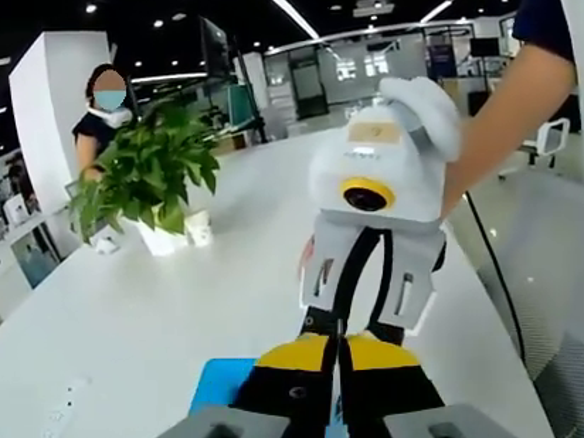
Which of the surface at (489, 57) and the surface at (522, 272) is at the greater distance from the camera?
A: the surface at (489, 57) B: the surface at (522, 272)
A
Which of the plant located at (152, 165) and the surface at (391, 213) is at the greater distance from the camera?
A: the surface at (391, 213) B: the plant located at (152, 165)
B
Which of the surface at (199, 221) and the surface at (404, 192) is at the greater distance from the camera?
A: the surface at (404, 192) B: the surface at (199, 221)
B
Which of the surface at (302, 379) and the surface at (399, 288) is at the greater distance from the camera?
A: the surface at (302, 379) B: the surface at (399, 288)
B
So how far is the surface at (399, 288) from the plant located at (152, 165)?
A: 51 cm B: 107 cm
A
